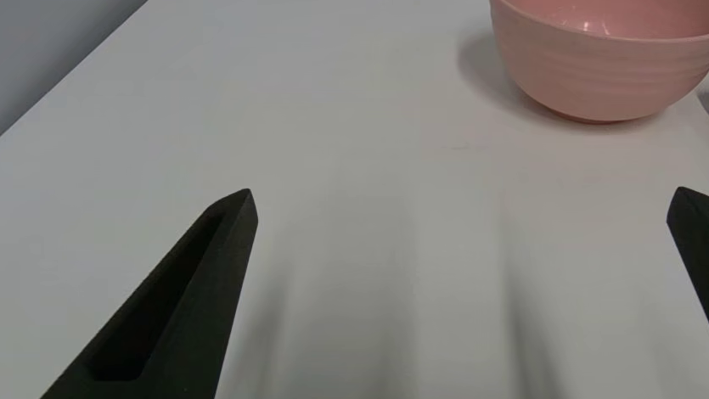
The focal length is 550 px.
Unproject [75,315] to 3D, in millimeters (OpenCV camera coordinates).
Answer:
(-116, 49, 244)

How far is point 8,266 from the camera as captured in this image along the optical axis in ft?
0.890

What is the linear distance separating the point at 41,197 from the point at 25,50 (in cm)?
15.4

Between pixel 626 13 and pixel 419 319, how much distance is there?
0.288 m

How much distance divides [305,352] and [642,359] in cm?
13.4

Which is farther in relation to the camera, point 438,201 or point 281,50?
point 281,50

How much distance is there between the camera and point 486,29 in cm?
46.1

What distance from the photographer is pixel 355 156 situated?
32.5cm

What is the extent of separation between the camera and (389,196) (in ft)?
0.964

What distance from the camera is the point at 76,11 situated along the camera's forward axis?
18.47 inches

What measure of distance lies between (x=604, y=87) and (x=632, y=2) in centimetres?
12.5

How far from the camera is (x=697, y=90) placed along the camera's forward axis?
36.6cm

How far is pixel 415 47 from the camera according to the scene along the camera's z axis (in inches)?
17.28

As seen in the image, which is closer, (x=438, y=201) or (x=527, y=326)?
(x=527, y=326)

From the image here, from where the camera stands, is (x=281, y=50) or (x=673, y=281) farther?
(x=281, y=50)

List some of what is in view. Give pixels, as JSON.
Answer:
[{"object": "pink bowl", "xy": [612, 31]}]

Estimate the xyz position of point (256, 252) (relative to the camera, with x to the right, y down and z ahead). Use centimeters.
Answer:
(-4.5, 2.5, 26.7)

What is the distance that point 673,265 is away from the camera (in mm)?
239
